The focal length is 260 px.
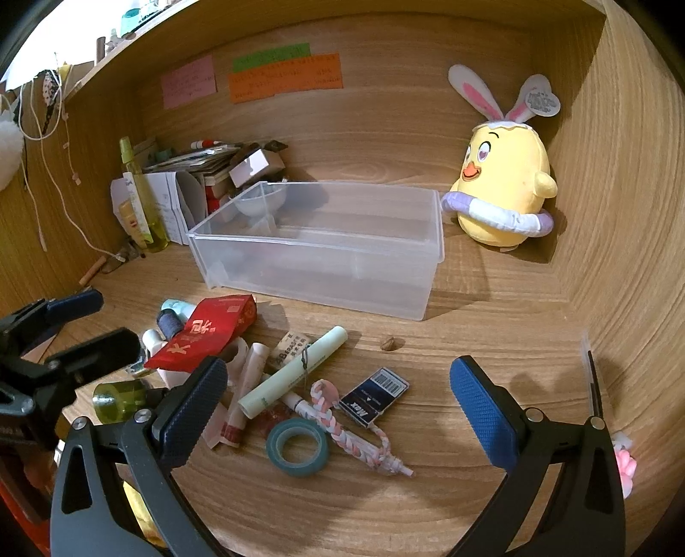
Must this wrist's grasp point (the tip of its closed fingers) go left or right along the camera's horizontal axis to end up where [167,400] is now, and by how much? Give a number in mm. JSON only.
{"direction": "left", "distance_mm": 59}

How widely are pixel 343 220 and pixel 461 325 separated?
8.62 inches

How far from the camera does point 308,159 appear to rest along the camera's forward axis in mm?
430

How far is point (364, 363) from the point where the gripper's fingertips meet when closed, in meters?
0.087

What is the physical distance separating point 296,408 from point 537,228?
300 mm

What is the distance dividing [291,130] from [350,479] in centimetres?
48.2

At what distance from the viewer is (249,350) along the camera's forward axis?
0.195m

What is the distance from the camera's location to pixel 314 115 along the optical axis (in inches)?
14.85

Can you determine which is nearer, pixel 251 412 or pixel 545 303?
pixel 251 412

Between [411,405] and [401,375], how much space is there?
0.090ft

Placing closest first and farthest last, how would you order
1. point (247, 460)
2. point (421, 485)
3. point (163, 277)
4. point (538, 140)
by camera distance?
point (421, 485) → point (247, 460) → point (538, 140) → point (163, 277)

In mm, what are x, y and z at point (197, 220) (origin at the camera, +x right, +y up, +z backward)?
(-233, 107, -387)

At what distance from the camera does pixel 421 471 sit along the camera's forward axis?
134 millimetres

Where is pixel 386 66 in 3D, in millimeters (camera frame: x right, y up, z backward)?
(76, 336, -300)

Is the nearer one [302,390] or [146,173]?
[302,390]

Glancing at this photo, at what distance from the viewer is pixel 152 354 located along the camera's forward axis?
20.4 centimetres

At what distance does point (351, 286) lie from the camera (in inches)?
9.29

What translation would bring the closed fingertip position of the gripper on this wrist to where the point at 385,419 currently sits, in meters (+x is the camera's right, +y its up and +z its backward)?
(0.033, -0.059, -0.039)

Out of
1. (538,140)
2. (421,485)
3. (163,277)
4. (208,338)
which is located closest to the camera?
(421,485)

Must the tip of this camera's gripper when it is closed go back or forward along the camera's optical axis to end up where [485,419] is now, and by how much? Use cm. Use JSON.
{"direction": "back", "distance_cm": 5.6}

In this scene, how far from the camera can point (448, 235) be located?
0.356 meters

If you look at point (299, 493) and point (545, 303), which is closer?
point (299, 493)

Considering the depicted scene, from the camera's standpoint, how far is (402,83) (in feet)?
1.031

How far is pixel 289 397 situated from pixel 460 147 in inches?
16.74

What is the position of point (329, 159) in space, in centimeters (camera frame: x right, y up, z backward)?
(-1.4, 21.6, -42.3)

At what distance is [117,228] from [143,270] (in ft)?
0.610

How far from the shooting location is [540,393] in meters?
0.159
